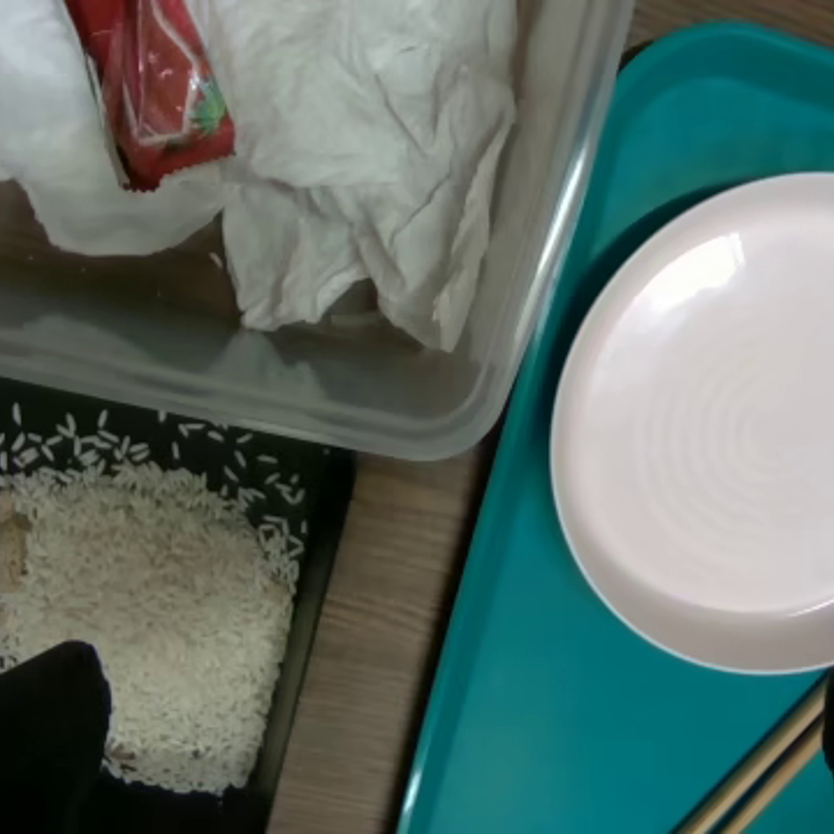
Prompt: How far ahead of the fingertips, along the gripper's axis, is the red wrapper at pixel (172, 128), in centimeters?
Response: 16.3 cm

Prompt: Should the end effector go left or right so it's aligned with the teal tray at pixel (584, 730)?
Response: right

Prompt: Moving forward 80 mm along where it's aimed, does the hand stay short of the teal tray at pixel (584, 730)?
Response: yes

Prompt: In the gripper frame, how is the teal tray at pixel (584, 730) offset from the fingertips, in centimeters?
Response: 4.8 cm to the right, 18.2 cm down, 15.3 cm forward

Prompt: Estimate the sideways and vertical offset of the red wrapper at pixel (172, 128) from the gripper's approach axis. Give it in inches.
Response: 3.4 in to the left, 2.1 in up

